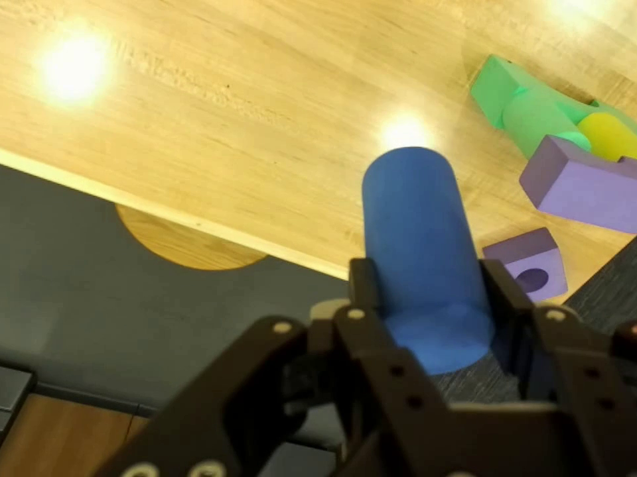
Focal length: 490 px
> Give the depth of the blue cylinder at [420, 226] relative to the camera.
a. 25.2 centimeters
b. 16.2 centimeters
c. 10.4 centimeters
b.
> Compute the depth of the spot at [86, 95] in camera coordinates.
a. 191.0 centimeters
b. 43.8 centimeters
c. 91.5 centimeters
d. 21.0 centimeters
b.
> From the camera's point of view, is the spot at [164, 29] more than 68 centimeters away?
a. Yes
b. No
b.
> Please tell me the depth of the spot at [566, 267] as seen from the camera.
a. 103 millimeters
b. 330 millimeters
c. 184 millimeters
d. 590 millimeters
d.
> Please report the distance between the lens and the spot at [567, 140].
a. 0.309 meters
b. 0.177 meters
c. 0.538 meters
a.
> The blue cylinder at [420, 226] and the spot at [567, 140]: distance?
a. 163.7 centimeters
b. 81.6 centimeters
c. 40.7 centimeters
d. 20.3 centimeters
d.
